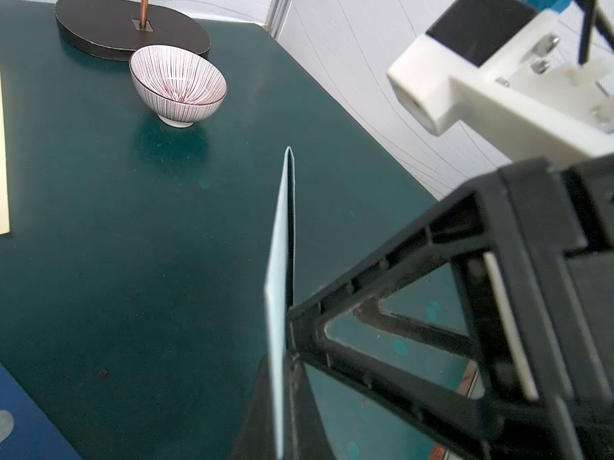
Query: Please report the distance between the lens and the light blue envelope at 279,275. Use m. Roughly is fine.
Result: 0.08
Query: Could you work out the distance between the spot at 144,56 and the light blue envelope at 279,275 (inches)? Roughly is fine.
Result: 14
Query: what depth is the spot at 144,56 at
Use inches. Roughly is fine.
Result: 12
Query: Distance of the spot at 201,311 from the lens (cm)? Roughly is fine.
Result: 24
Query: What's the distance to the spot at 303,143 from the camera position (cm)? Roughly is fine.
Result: 45
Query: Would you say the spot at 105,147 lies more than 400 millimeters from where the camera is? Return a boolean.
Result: False
